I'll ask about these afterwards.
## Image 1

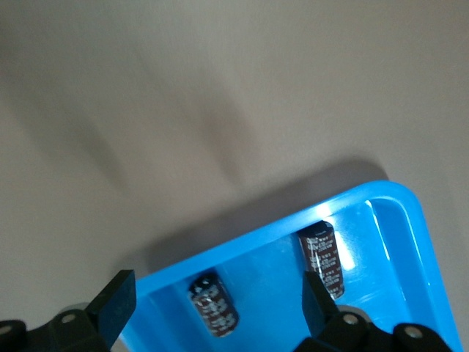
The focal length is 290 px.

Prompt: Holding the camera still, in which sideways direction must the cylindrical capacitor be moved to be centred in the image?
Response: Left

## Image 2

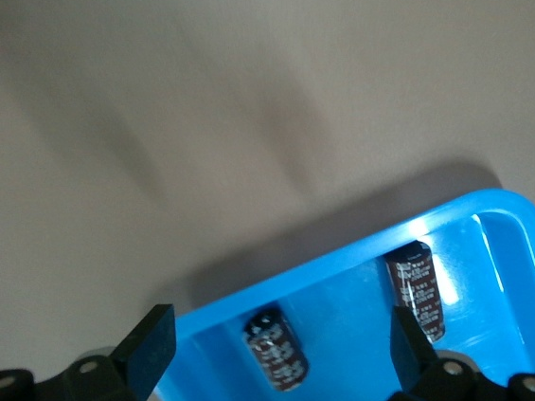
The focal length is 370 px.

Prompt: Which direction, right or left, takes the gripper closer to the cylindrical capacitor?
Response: Right

